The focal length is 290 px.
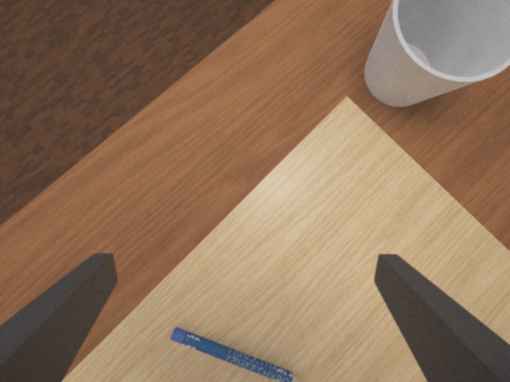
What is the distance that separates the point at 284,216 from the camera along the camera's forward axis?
245mm

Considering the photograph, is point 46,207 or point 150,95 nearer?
point 46,207

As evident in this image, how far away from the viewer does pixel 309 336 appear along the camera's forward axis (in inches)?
9.37

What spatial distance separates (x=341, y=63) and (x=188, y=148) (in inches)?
5.99

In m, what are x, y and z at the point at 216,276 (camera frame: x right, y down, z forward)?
(-0.031, 0.070, 0.240)

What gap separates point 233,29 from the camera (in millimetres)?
980

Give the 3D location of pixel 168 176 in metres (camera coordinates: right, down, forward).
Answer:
(-0.073, -0.012, 0.246)

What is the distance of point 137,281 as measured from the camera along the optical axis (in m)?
0.238

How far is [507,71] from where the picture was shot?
0.261 metres

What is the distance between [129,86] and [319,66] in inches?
34.26

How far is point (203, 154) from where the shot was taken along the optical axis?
24.8 centimetres

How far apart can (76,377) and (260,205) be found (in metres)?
0.199

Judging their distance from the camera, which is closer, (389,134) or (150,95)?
(389,134)

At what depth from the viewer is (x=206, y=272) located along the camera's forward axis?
0.240 m

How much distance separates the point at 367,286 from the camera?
242 millimetres

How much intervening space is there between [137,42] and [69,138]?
38.9 centimetres

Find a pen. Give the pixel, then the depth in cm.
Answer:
(233, 356), 22.6 cm

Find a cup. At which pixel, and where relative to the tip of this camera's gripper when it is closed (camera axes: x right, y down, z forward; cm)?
(440, 45), offset (15.6, -15.1, 12.0)

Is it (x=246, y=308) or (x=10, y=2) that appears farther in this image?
(x=10, y=2)
